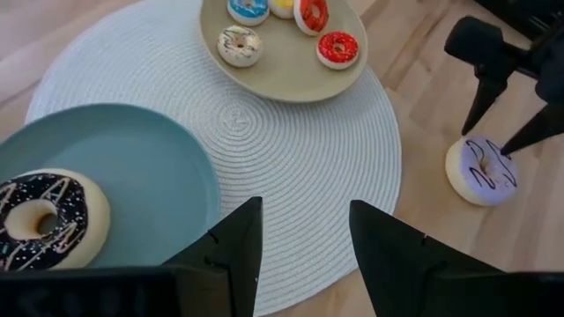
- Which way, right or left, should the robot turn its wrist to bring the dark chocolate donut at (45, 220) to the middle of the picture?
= left
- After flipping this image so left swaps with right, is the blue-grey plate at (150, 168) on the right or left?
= right
